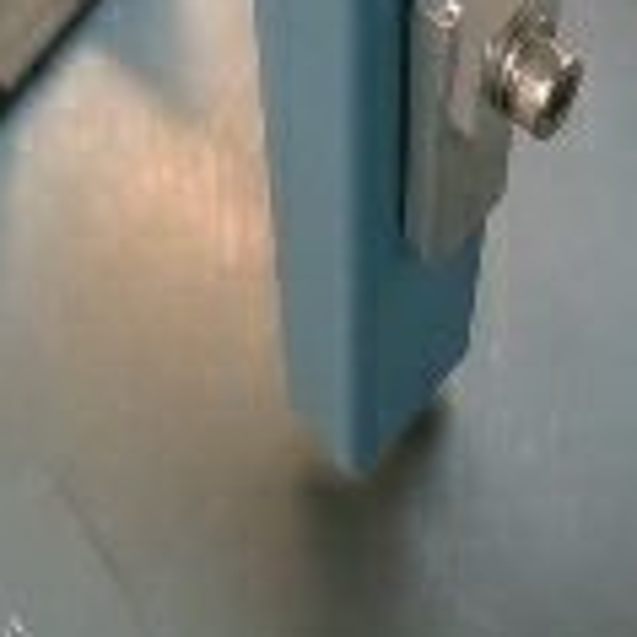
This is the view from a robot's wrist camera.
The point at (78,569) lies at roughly 19 cm from the camera.
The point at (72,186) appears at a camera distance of 23 cm.
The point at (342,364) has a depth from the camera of 16 cm.
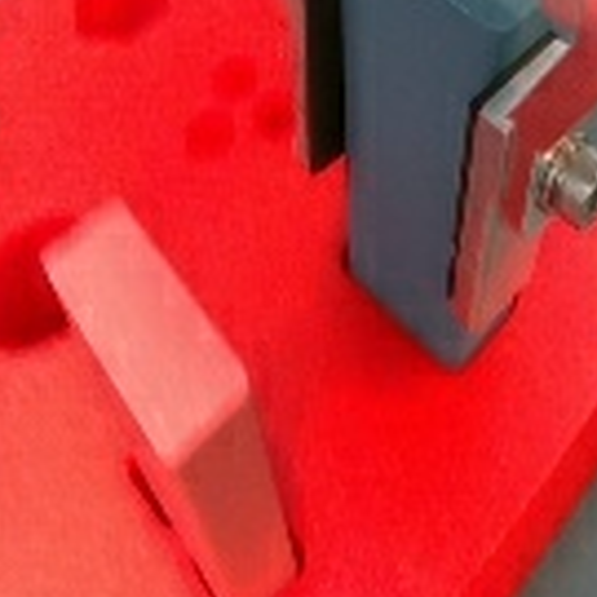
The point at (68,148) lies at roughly 21 cm from the camera.
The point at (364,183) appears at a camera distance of 15 cm.
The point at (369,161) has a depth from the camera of 15 cm.
